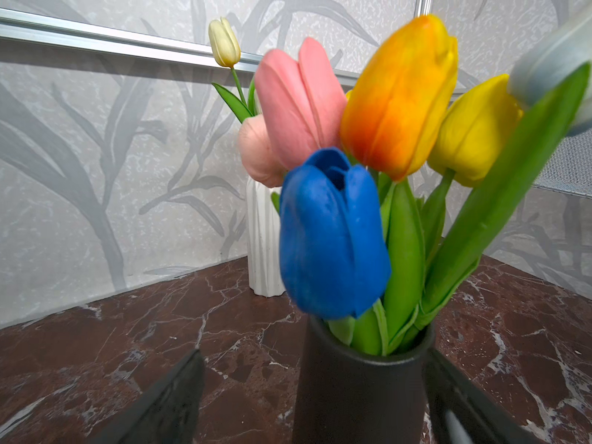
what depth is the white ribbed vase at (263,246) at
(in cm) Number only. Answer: 43.6
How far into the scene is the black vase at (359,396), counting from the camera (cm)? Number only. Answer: 11.6
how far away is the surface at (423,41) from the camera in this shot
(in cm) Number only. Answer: 6.9
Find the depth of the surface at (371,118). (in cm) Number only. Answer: 7.8
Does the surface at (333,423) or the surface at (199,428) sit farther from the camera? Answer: surface at (199,428)
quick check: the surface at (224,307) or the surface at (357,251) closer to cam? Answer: surface at (357,251)
